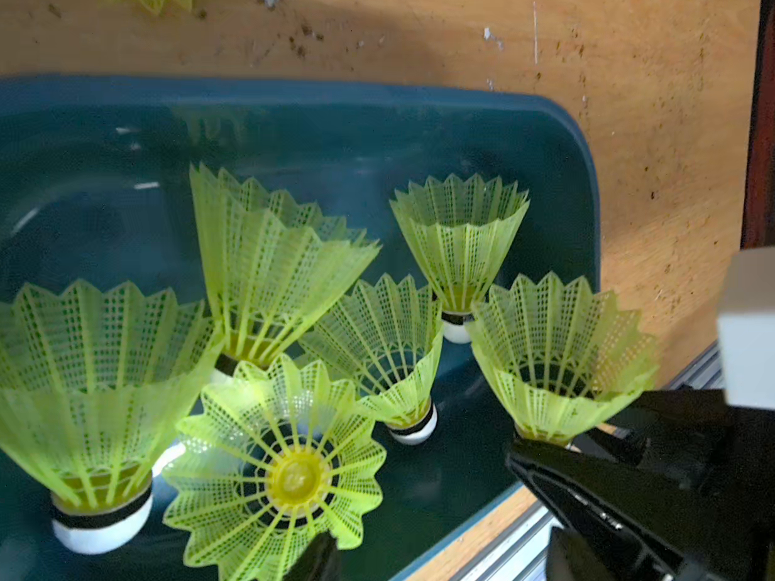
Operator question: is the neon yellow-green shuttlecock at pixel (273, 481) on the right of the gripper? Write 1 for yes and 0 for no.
0
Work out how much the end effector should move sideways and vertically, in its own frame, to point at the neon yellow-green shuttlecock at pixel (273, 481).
5.8 cm to the left; 3.5 cm down
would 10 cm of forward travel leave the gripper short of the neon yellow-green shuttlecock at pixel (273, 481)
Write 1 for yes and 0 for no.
0
